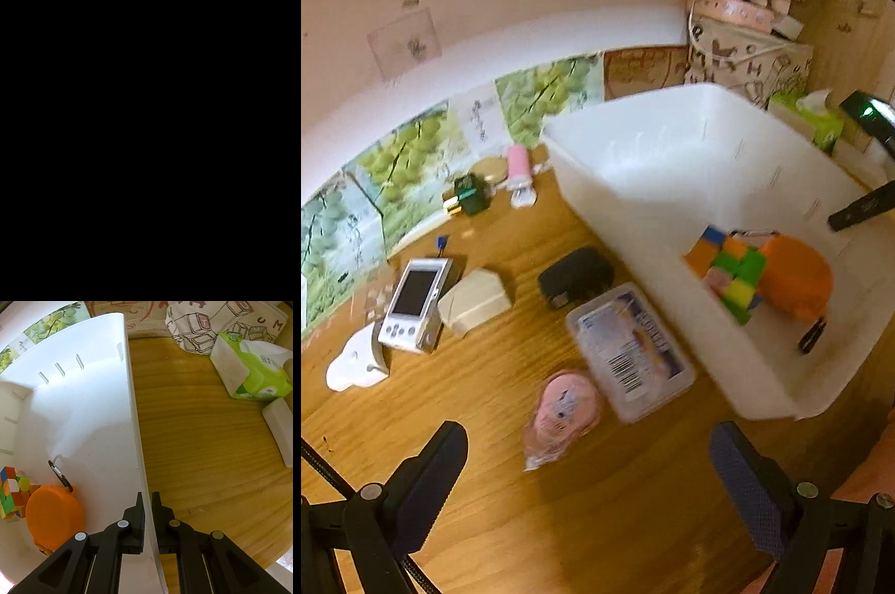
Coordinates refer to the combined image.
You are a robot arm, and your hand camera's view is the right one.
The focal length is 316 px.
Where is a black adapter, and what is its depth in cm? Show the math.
Position in the image: (576, 277)
Endpoints: (542, 297), (610, 259)
Size in the image = √((610 − 542)² + (297 − 259)²) = 78 px
Physical size ≈ 6.1 cm
Depth = focal length × physical size ÷ size in the image = 316 × 6.1 ÷ 78 = 24.7 cm
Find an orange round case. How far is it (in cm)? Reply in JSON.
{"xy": [798, 279], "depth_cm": 20.0}
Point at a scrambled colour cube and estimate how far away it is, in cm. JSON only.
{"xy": [731, 268], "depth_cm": 19.8}
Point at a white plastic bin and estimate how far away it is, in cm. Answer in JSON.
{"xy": [635, 164], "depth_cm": 32.0}
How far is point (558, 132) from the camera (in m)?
0.248
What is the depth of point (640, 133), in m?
0.297
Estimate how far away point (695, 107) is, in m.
0.294
